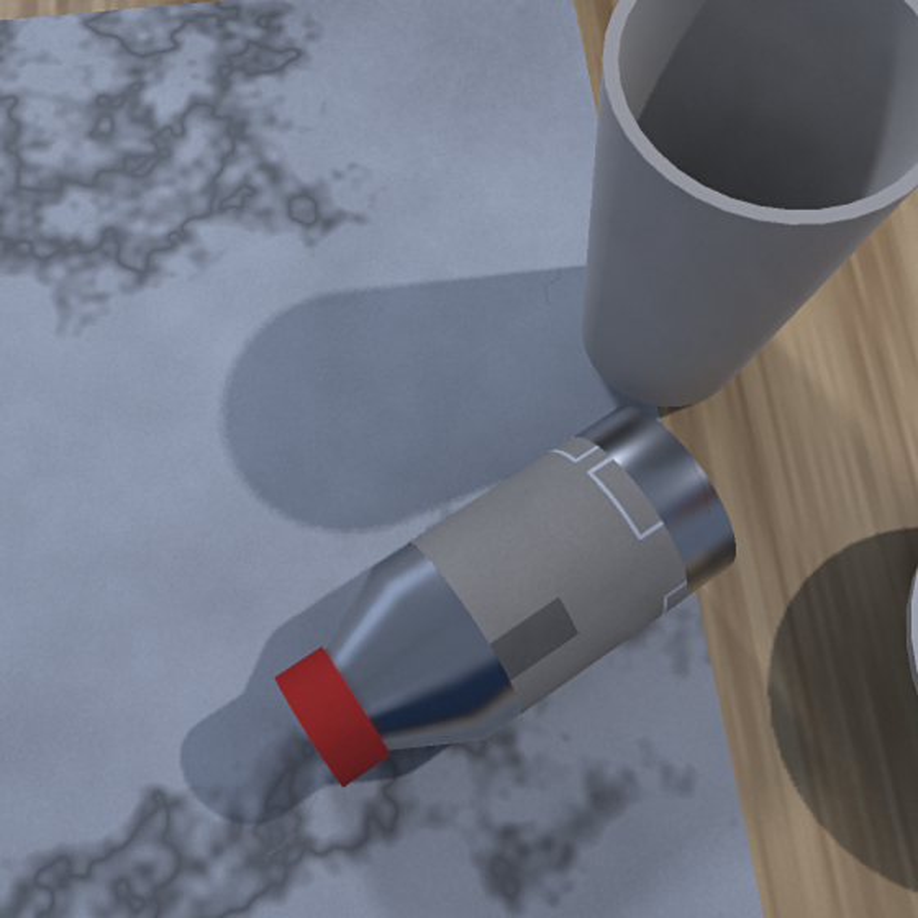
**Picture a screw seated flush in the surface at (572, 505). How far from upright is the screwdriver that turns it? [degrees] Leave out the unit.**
14

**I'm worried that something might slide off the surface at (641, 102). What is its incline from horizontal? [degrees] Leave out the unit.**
85

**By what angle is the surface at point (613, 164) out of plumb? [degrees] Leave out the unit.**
5

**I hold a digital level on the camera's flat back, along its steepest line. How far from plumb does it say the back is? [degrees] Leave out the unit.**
70

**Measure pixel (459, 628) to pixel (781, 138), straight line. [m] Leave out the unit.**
0.142

